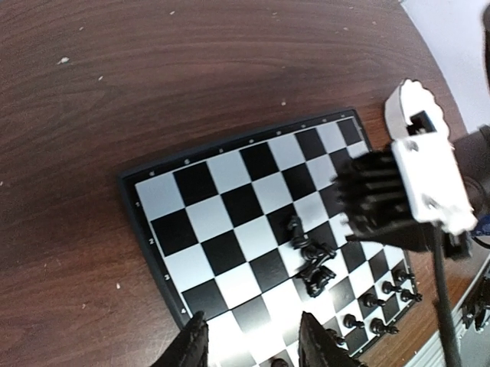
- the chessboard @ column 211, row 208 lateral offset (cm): left 3.6
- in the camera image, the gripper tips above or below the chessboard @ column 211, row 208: below
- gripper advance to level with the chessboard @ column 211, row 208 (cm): 12.7
